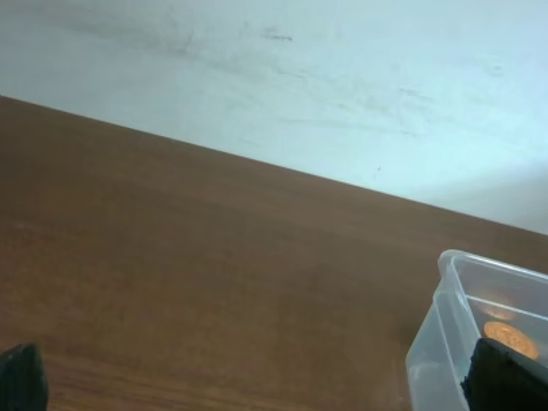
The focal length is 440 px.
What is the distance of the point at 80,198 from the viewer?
1.443 ft

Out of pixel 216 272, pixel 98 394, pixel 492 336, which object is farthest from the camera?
pixel 216 272

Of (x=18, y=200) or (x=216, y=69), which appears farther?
(x=216, y=69)

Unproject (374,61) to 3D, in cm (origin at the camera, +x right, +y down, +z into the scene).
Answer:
(12.8, -18.4, 56.3)

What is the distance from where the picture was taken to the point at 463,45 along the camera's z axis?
1.792ft

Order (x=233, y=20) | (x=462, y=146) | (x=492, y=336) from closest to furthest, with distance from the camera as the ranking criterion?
(x=492, y=336), (x=233, y=20), (x=462, y=146)

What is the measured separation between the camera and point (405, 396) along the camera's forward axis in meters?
0.320

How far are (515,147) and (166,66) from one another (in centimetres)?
48.4

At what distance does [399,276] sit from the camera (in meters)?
0.460

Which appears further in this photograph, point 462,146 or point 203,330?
point 462,146

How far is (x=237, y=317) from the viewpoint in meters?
0.349

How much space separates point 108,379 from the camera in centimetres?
27.1

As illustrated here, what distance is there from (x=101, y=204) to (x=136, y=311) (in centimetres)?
15.7

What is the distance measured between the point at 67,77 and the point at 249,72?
0.256 metres

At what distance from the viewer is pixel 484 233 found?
60.3 centimetres

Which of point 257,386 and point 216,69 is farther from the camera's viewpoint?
point 216,69

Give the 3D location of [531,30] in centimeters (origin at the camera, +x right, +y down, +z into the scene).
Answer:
(31.0, -21.1, 53.3)

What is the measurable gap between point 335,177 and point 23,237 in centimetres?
41.4

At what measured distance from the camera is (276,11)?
0.544 meters

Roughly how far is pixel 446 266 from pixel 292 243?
0.628 feet

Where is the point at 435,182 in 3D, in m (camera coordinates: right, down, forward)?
(0.231, -0.033, 0.632)

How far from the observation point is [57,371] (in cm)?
26.7

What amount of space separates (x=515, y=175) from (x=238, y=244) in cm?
42.1
